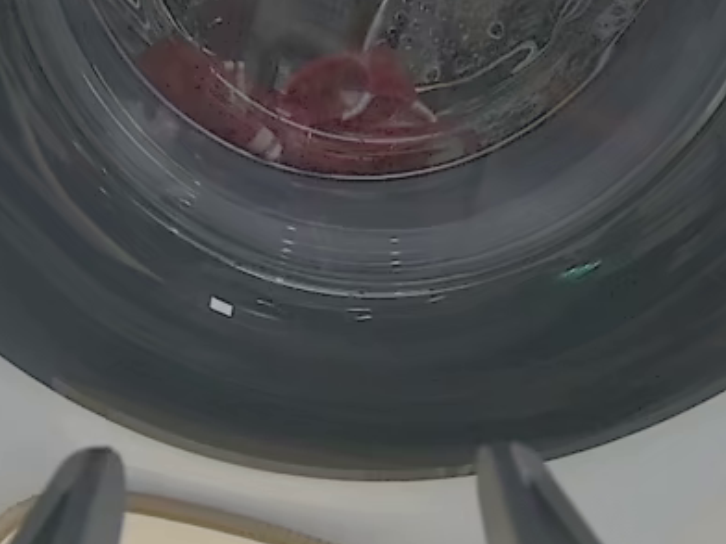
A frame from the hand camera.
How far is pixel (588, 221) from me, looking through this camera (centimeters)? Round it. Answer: 40 cm or so.
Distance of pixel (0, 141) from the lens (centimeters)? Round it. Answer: Its depth is about 35 cm.
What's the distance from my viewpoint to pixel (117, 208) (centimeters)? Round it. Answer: 37 cm from the camera.
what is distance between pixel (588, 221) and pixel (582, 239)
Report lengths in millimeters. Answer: I'd say 10 mm.
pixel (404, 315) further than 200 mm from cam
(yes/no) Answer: Yes.
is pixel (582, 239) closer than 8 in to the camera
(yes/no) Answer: No.
